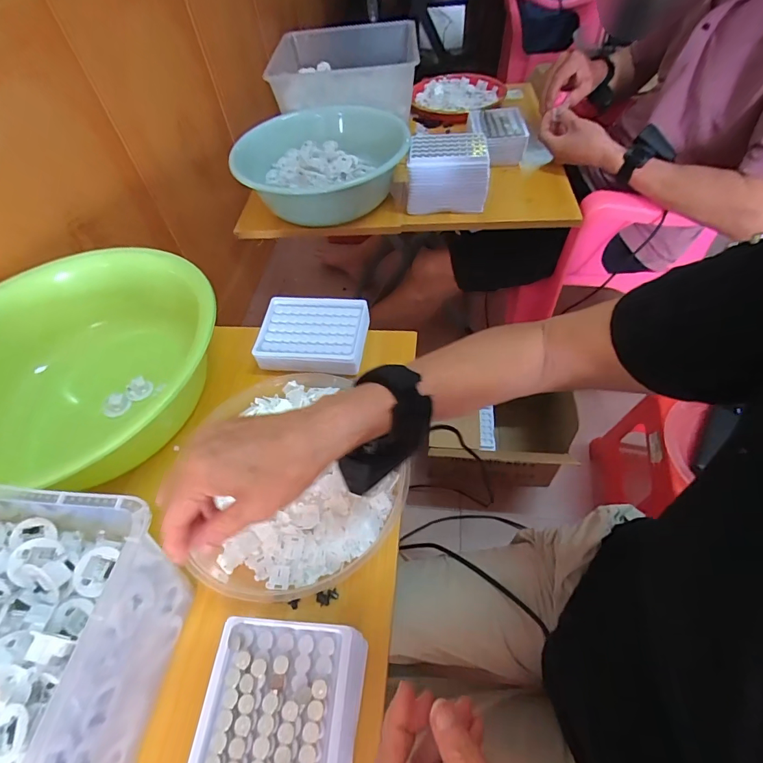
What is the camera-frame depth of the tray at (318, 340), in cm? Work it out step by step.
Opposite edges: (257, 336), (366, 336)
True span parallel to the image plane ≈ 14.1 cm
Span in pixels = 366 - 257 = 109 px
Focal length ≈ 420 px
Depth = focal length × true span / span in pixels = 420 × 14.1 / 109 = 54.3 cm
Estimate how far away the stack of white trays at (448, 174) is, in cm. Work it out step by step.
Opposite edges: (407, 174), (490, 174)
True span parallel to the image plane ≈ 14.0 cm
Span in pixels = 490 - 407 = 83 px
Depth = focal length × true span / span in pixels = 420 × 14.0 / 83 = 70.8 cm
